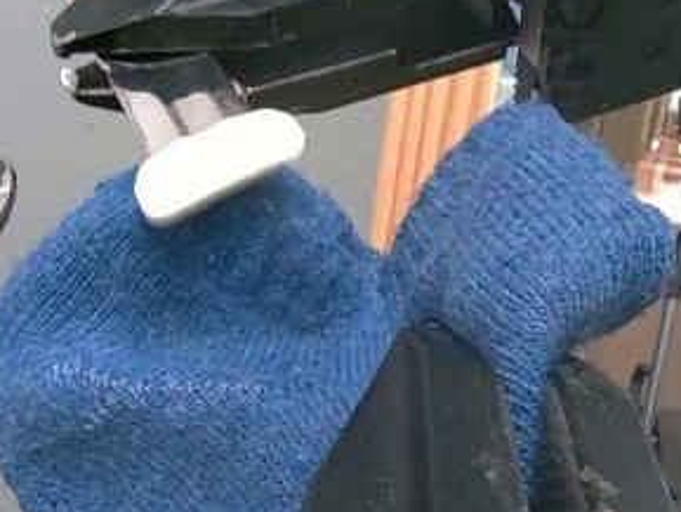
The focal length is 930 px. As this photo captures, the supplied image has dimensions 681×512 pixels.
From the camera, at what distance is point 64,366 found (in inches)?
4.04

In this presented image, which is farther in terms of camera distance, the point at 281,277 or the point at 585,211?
the point at 281,277

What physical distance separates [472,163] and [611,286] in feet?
0.074

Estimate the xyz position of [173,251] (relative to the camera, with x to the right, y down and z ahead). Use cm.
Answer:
(-2.1, 0.0, 11.7)

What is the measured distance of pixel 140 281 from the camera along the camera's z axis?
11.2cm

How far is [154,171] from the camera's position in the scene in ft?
0.397

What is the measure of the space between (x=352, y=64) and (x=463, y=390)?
2.86 inches

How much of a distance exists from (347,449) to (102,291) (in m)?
0.048

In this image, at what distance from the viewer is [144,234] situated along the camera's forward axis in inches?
4.50

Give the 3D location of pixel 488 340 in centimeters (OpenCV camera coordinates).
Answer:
(1.3, 0.8, 8.1)

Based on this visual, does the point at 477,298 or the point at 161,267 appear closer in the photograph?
the point at 477,298

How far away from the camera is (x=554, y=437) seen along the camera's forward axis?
0.246 ft

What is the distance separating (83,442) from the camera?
103mm

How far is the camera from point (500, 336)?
80mm

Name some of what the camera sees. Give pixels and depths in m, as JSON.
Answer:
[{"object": "clip", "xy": [203, 161], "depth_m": 0.122}]

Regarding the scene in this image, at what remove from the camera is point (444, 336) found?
0.085 m
